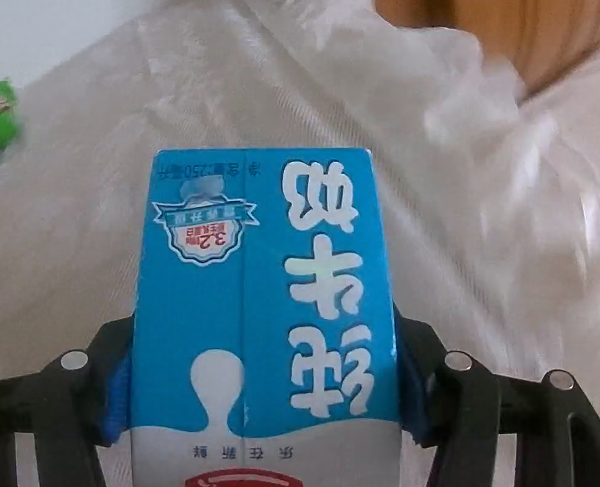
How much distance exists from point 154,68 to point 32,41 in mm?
176

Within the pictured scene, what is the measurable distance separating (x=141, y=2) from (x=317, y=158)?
1.139ft

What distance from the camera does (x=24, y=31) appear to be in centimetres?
26.1

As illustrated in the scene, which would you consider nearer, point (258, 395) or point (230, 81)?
point (258, 395)

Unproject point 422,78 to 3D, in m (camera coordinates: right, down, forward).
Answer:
(0.067, -0.085, 0.179)

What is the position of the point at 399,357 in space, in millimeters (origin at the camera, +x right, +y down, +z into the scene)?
(24, 28, 87)

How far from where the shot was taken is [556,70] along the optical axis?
19.96 inches

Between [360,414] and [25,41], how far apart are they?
427mm

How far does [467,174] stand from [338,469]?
134mm

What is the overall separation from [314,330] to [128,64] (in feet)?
0.958

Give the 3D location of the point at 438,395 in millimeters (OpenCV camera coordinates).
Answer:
(31, 34, 75)

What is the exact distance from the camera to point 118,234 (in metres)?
0.189

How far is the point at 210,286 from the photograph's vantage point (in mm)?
86

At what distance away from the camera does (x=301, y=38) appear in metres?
0.235

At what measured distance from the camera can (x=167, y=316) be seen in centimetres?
8.3

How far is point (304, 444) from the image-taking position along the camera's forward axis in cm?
7.4

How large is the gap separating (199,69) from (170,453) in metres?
0.250

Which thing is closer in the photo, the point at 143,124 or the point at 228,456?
the point at 228,456

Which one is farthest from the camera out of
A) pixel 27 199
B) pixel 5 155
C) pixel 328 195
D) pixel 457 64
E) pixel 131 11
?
pixel 131 11

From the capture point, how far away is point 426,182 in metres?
0.168

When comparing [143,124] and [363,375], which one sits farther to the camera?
[143,124]

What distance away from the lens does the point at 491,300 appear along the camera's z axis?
0.474ft

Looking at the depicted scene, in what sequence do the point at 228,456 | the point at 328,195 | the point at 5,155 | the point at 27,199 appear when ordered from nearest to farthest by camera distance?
1. the point at 228,456
2. the point at 328,195
3. the point at 27,199
4. the point at 5,155
